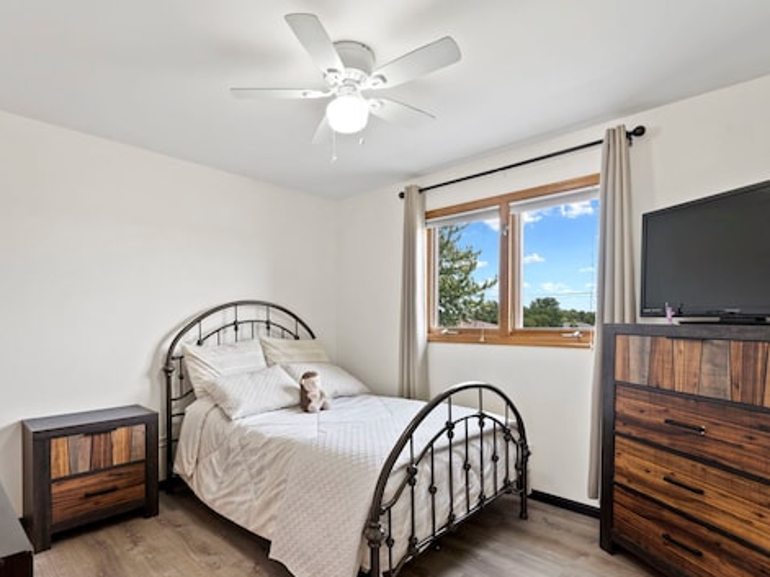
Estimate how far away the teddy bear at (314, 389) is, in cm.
302.0
